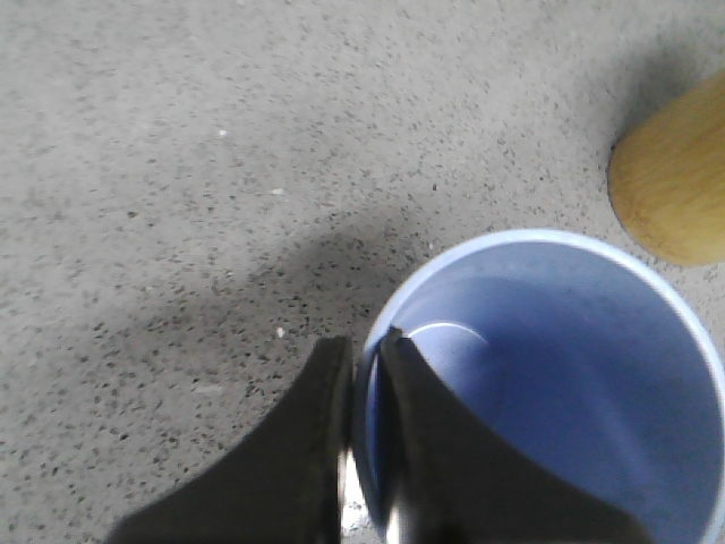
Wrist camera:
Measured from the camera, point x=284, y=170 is 249 mm away.
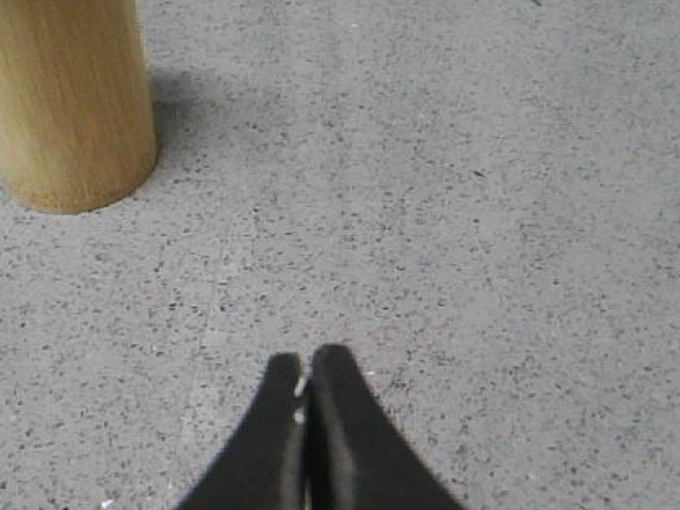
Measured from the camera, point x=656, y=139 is 434 mm away.
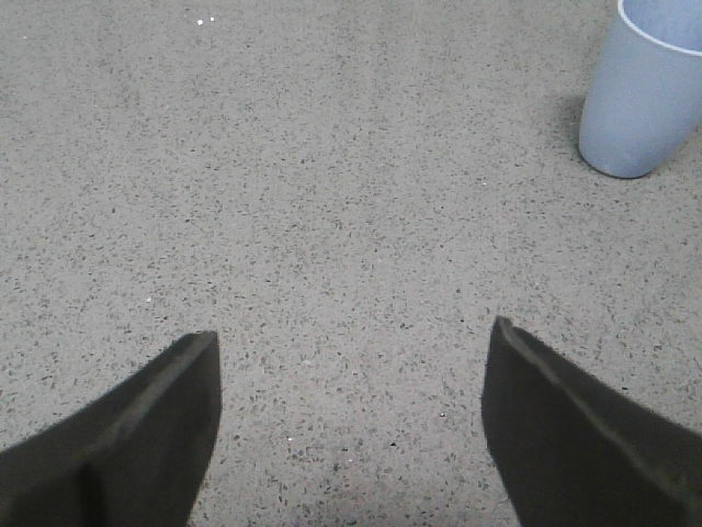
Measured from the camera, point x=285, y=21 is 487 mm away.
